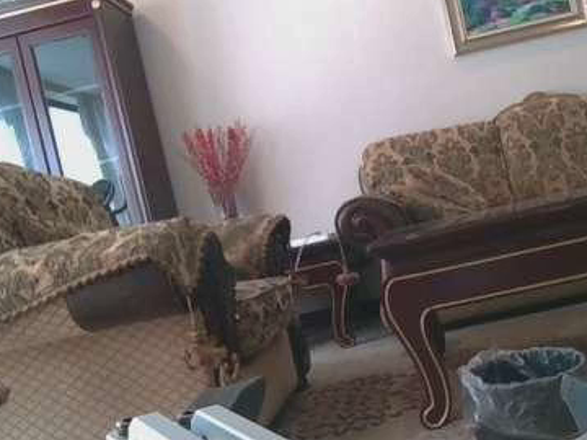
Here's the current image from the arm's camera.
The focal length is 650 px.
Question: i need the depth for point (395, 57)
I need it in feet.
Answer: 12.0 feet

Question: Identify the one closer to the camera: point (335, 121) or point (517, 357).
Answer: point (517, 357)

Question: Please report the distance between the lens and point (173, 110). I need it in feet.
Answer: 12.9 feet

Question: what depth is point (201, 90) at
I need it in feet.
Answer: 12.8 feet

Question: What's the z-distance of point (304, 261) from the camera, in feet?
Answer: 9.6 feet

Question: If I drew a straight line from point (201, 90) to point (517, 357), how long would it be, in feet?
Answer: 10.0 feet

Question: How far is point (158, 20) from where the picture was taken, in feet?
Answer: 12.9 feet

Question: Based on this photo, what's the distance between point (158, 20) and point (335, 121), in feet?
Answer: 3.9 feet

